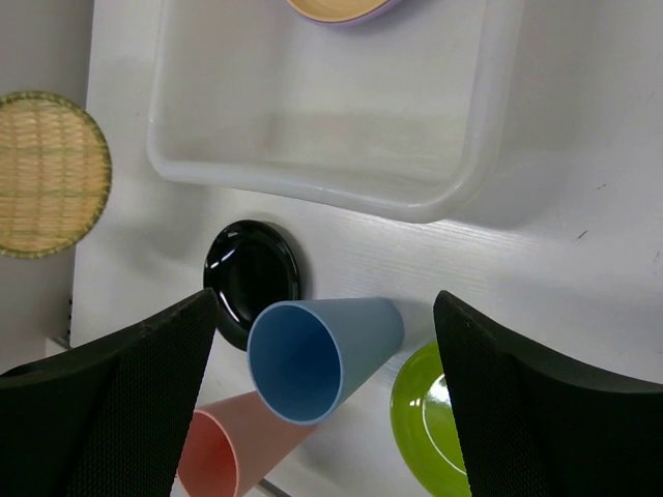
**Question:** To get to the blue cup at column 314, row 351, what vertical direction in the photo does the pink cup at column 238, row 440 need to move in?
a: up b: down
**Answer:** a

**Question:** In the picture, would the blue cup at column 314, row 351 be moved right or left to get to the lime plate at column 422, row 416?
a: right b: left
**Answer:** a

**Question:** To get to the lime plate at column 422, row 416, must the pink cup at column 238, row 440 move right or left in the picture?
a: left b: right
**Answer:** b

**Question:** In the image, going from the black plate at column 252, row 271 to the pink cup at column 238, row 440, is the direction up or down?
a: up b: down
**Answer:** b

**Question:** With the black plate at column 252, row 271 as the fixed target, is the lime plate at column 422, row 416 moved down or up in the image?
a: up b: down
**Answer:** a

